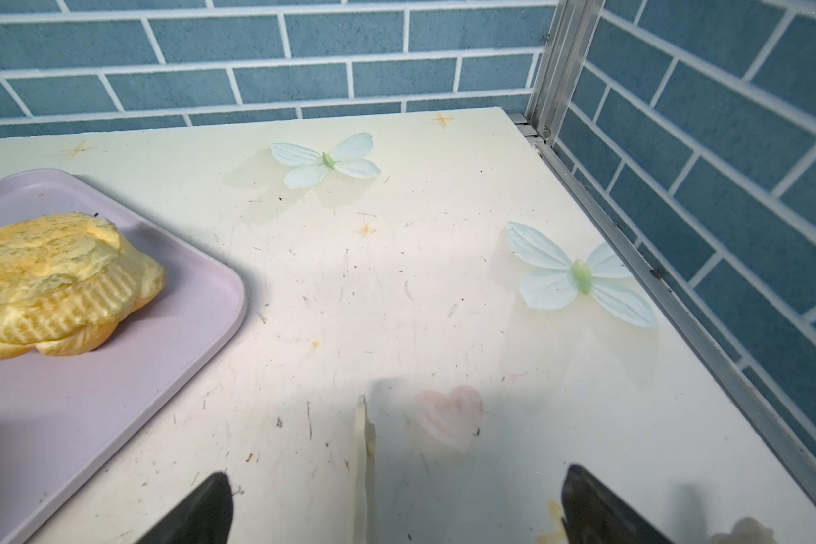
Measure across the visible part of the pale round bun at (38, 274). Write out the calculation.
Physical size ≈ 7.7 cm
Endpoints: (24, 220), (61, 356)
Size in the image = √((61 - 24)² + (356 - 220)²) = 141 px
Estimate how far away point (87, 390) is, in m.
0.176
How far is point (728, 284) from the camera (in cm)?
25.0
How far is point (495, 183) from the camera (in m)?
0.303
